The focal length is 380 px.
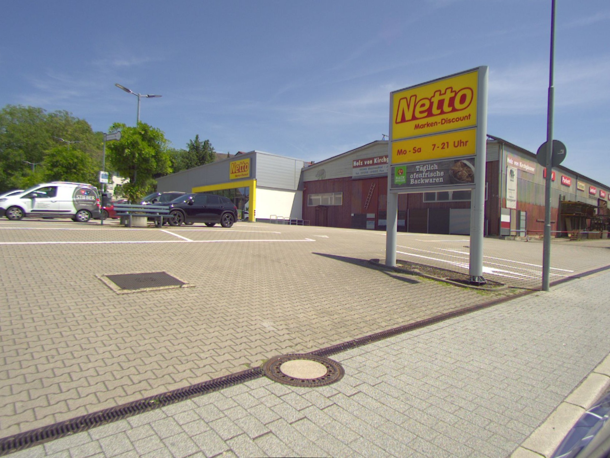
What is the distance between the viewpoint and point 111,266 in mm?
7004

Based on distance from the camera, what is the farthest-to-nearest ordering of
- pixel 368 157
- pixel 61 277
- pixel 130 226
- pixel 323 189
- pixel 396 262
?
pixel 323 189
pixel 368 157
pixel 130 226
pixel 396 262
pixel 61 277

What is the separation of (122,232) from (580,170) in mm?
47807

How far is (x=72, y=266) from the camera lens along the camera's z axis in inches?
265

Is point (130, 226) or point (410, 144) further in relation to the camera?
point (130, 226)

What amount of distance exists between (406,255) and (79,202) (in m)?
14.2

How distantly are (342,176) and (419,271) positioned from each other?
29.0 metres

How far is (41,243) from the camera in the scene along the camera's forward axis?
325 inches

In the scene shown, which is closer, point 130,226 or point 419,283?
point 419,283

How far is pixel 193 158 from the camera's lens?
71.8 meters

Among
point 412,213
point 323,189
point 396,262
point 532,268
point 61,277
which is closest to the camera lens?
point 61,277

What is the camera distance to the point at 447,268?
10007mm

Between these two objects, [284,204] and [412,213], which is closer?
[412,213]

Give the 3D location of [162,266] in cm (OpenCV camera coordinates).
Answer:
(-282, 72, 738)

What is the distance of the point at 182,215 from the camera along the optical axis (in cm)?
1695

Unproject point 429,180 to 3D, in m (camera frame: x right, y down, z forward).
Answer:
(3.12, -1.17, 9.58)

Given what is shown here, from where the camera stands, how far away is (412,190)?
32.5 feet

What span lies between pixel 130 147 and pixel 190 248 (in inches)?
258

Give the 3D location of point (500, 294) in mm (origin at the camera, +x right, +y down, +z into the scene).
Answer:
(3881, 1240, 7666)

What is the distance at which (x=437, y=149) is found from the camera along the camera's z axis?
30.8 ft

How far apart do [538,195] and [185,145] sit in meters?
59.9

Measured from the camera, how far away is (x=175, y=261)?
8.04 metres

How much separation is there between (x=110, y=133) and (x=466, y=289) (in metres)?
12.7
